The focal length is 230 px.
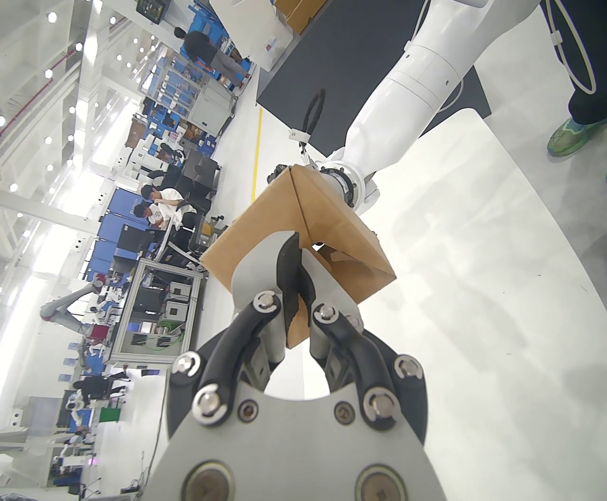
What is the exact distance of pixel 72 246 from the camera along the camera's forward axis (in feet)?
18.222

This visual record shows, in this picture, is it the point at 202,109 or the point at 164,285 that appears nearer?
the point at 164,285

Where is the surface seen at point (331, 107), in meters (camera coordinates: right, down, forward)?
(0.165, -0.675, 1.033)

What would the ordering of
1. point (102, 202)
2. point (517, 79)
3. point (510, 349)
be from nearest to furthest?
point (510, 349), point (517, 79), point (102, 202)

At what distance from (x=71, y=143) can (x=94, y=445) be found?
8.260 m

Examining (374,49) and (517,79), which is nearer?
(374,49)

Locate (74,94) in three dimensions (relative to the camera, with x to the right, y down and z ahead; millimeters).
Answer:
(-6002, -4304, 5537)

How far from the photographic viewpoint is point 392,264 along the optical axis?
1.696 feet

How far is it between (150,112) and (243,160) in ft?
16.459

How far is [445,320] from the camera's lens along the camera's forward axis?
40.4 cm

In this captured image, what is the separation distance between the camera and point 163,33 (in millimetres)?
5432

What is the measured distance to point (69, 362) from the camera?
5523mm

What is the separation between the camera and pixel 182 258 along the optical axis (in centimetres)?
331.5

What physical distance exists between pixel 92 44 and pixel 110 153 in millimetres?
2700

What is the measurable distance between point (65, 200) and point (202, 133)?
4172mm

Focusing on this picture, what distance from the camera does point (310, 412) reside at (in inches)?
2.47

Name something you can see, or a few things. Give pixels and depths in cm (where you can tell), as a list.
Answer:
- brown carton [259,236]
- white table [475,294]: 38.0 cm

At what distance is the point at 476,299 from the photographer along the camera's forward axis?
0.376 m
